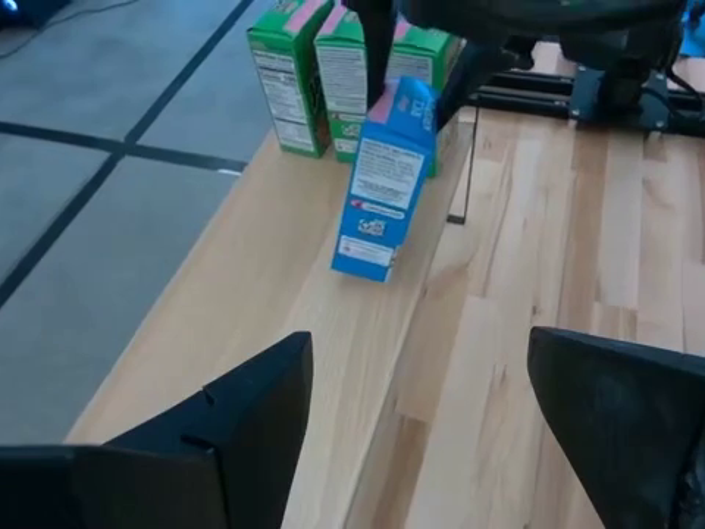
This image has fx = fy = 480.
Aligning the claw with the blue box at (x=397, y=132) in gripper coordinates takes 0.002m to the right and 0.036m up.
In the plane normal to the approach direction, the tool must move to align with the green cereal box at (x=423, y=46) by 0.023m to the right and 0.089m up.
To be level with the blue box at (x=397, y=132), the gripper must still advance 0.182m.
